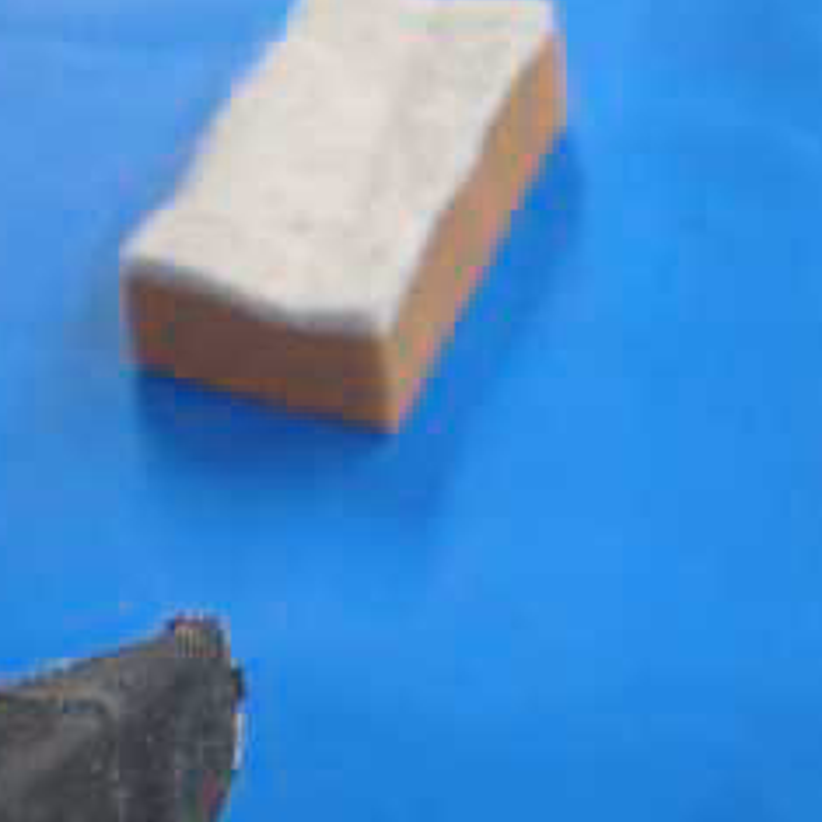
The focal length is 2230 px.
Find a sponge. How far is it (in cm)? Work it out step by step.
Pixel: (355, 187)
Endpoints: (217, 114), (491, 263)
Apparent span = sqrt((491 - 217)^2 + (263 - 114)^2) = 312 px
True span: about 6.3 cm
Distance = focal length * true span / apparent span = 2230 * 6.3 / 312 = 45.0 cm
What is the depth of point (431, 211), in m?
0.437
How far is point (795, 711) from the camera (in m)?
0.399
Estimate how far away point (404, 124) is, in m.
0.454
